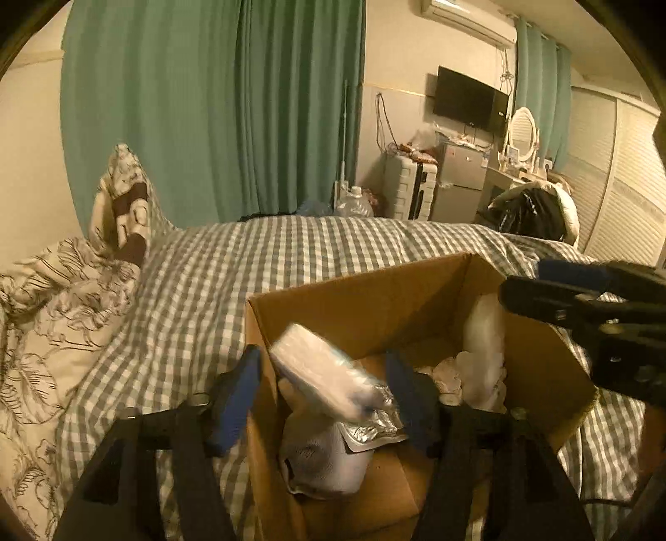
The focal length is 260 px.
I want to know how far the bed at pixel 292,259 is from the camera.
14.6 in
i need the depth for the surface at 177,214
37.1 in
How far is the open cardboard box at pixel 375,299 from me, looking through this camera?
8.6 in
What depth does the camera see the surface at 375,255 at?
15.1 in
